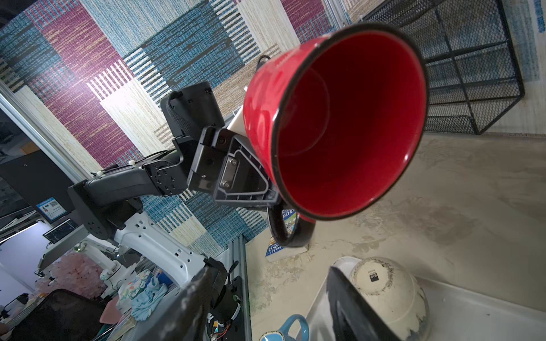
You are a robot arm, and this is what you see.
Quick one: depth of the beige mug located at (387,291) in metres? Format: JSON
Answer:
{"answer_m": 0.250}
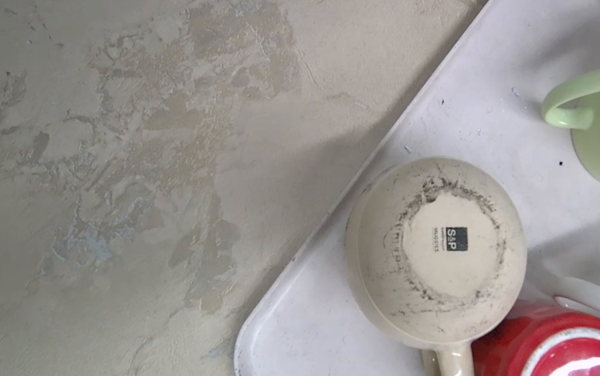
Quick one: depth of the beige mug located at (436,252) in metres? Format: JSON
Answer:
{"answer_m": 0.173}
